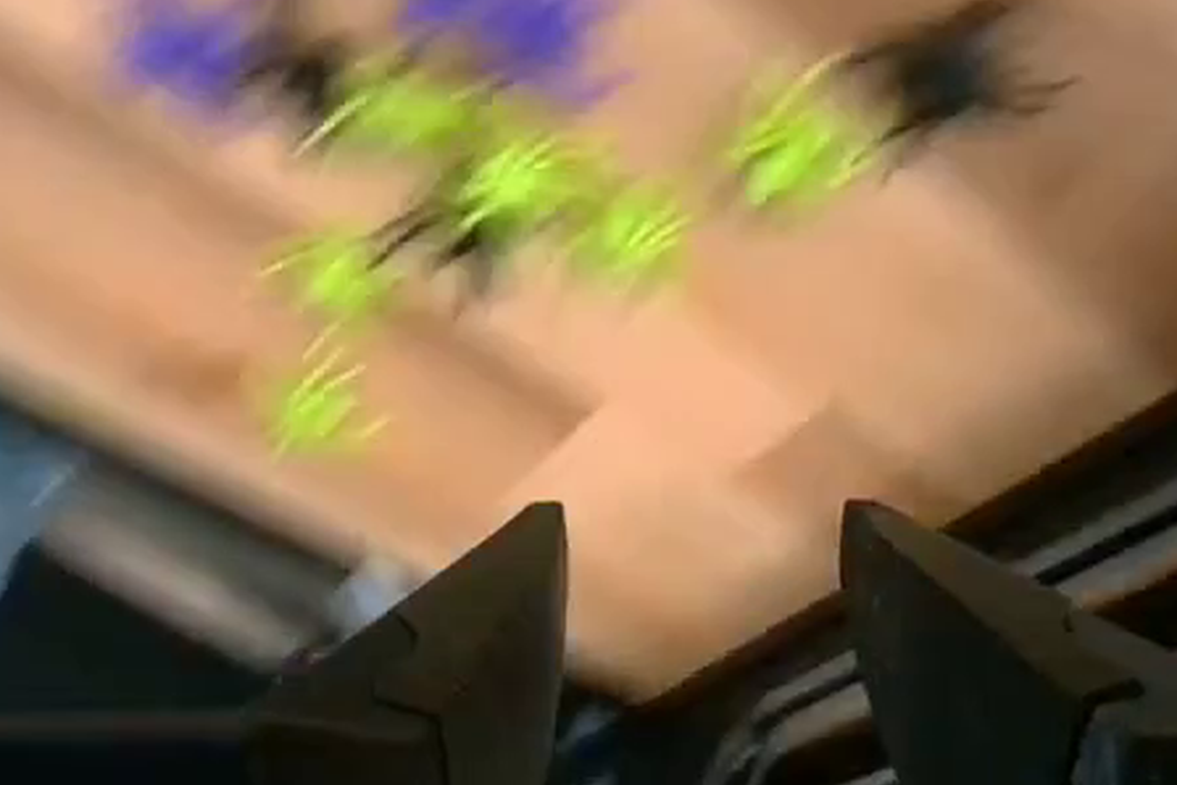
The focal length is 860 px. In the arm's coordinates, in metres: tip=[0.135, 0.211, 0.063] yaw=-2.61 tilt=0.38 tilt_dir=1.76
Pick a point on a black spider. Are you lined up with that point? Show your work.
Black spider: at (938, 69)
Going straight down, the gripper lands at: (743, 236)
Gap right in the image ≈ 0.030 m
Gap up in the image ≈ 0.033 m
Image right, in the arm's axes = (cos(yaw), sin(yaw)) = (cos(-2.61), sin(-2.61)) = (-0.862, -0.507)
Image up, in the arm's axes = (-sin(yaw), cos(yaw)) = (0.507, -0.862)
Move = gap right * image right + gap up * image up = 0.030 * (-0.862, -0.507) + 0.033 * (0.507, -0.862) = (-0.009, -0.044) m
Target = tip + move = (0.135, 0.211) + (-0.009, -0.044) = (0.126, 0.167) m
Distance to move = sqrt((-0.009)^2 + (-0.044)^2) = 0.045 m
Lined up (within 0.02 m)? 0.045 >= 0.02, so no
